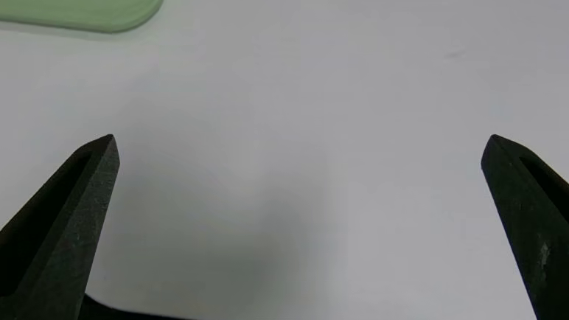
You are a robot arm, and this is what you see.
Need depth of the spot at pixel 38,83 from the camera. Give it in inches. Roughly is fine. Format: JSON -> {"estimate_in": 12}
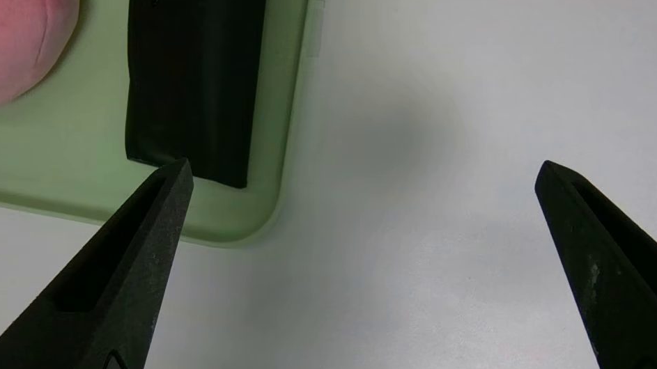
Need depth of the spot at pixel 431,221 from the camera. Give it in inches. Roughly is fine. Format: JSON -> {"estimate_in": 9}
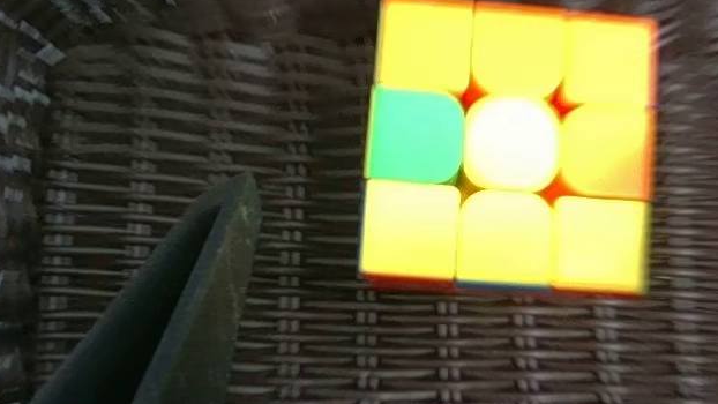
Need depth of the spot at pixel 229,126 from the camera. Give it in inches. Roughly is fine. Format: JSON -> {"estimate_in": 8}
